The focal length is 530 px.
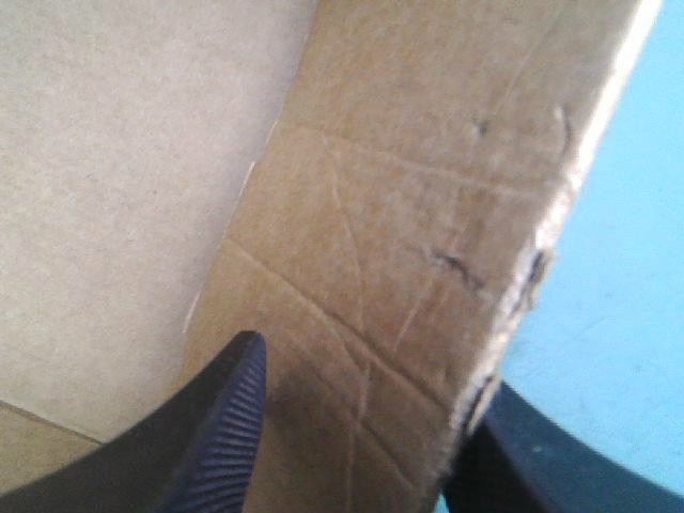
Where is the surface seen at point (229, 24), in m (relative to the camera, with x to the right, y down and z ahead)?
(-0.038, -0.071, 0.181)

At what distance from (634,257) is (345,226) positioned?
0.120 meters

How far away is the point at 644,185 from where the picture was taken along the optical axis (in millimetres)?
183

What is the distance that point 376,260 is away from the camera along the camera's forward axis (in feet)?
0.363

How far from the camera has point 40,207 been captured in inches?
7.31

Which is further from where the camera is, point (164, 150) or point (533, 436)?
point (164, 150)

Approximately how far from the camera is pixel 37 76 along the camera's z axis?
184mm

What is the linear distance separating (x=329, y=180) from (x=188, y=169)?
0.235 feet

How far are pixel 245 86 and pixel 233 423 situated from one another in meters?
0.123

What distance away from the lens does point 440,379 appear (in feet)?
0.297

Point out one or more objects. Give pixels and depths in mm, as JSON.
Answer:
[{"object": "creased wall", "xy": [406, 234], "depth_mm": 106}]

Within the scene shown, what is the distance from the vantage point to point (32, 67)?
0.183 metres

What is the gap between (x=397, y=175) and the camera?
113mm

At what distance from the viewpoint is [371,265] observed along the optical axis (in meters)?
0.111

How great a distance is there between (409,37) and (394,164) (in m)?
0.031

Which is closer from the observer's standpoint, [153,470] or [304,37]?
[153,470]

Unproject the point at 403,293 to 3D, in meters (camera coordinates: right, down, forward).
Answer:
(0.012, 0.012, 0.102)
